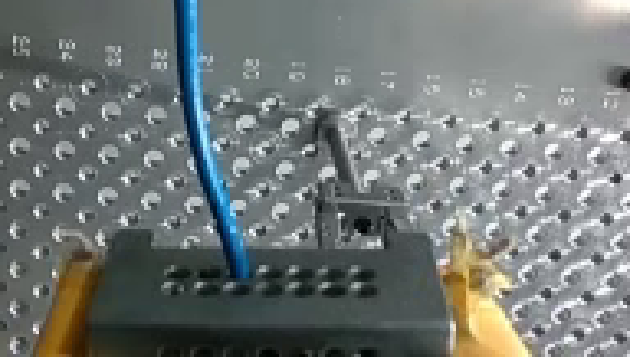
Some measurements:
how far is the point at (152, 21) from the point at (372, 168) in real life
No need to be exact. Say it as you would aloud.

one hundred twenty-seven millimetres

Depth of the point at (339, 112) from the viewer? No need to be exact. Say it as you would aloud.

four hundred seventy-six millimetres

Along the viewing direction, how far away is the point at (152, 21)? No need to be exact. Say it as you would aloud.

four hundred forty-five millimetres

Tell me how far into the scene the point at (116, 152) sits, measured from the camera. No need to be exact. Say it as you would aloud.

four hundred sixty-two millimetres

